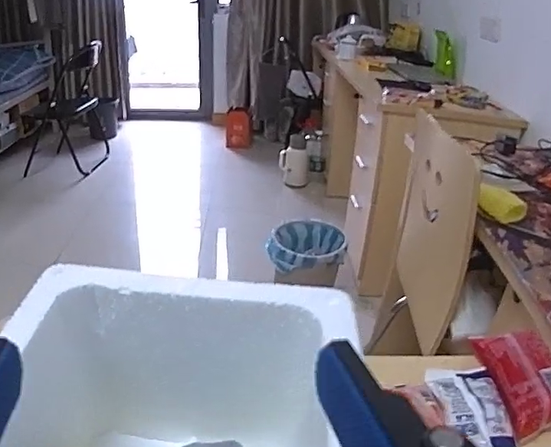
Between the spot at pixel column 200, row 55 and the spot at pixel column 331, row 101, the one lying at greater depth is the spot at pixel column 200, row 55.
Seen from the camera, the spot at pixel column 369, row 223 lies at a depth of 161 cm.
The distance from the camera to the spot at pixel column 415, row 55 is 237 cm.
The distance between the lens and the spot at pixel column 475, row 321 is 79 cm.
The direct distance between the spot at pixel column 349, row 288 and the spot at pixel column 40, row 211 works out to 154 cm.
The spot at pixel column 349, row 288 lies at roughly 175 cm from the camera.
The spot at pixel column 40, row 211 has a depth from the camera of 215 cm.
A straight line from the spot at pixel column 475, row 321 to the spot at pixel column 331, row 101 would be 178 cm long.
